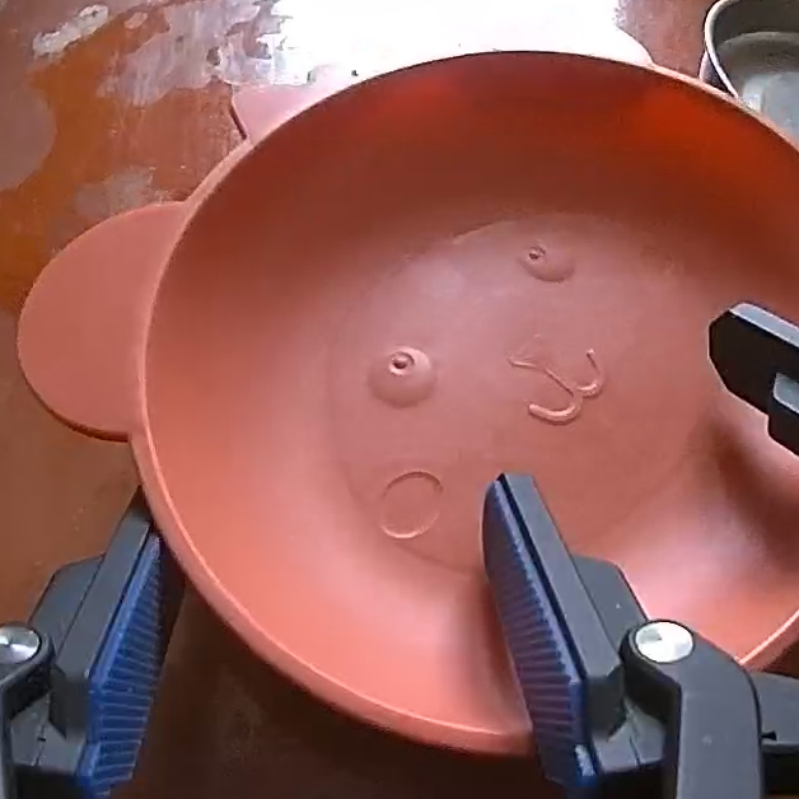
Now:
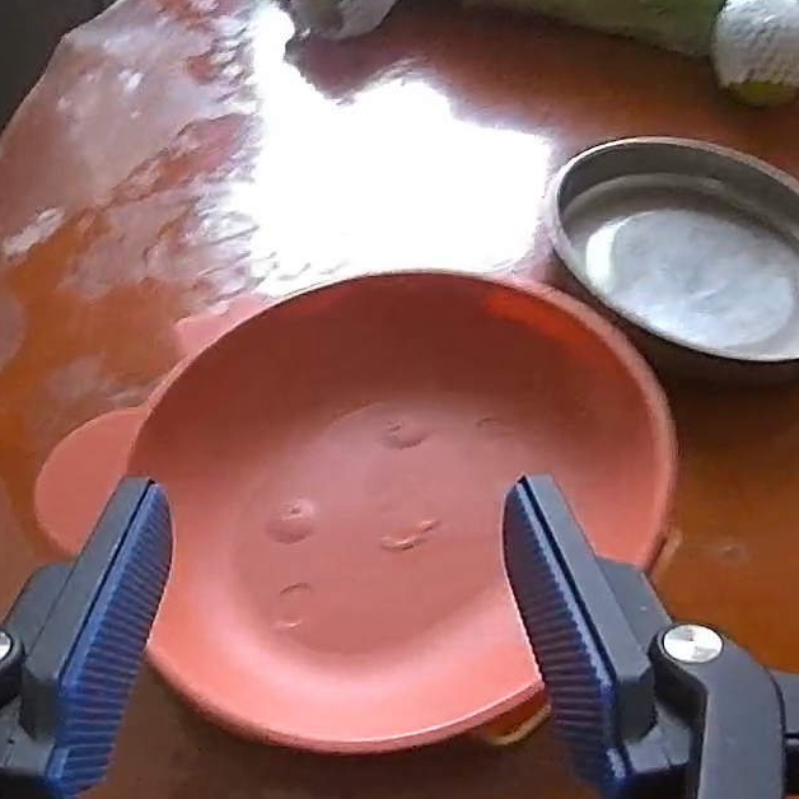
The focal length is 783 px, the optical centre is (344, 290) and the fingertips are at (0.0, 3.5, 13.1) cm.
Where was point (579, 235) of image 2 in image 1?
[727, 82]
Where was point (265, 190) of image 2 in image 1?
out of view
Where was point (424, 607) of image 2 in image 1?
[593, 507]
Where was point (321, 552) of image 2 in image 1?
[444, 425]
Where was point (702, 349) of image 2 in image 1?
out of view
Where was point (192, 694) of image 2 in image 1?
[256, 639]
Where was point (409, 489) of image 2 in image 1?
[561, 338]
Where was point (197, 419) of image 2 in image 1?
[264, 223]
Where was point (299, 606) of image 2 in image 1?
[417, 506]
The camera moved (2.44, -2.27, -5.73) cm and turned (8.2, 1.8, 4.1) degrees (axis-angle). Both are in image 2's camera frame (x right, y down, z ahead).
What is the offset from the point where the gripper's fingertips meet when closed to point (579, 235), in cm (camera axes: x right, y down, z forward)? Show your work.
Match in image 1: (727, 82)
Lens distortion: too large to triangulate
Depth ≈ 31.2 cm
Right of the camera ≈ 9.7 cm
Down from the camera ≈ -2.3 cm
From the fingertips = (right, down, depth) - fingertips = (9.7, -2.3, 31.2) - (0.0, 3.5, 13.1) = (9.7, -5.8, 18.1) cm
Between the fingers? no
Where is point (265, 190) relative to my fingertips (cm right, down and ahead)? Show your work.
Match in image 1: out of view, so can't triangulate
Depth ≈ 33.8 cm
Right of the camera = (x - centre x) · depth / focal length = (265 - 344) · 33.8 / 783 = -3.4 cm
Down from the camera = (y - centre y) · depth / focal length = (190 - 290) · 33.8 / 783 = -4.3 cm
From the fingertips = (right, down, depth) - fingertips = (-3.4, -4.3, 33.8) - (0.0, 3.5, 13.1) = (-3.4, -7.8, 20.7) cm
Between the fingers? no
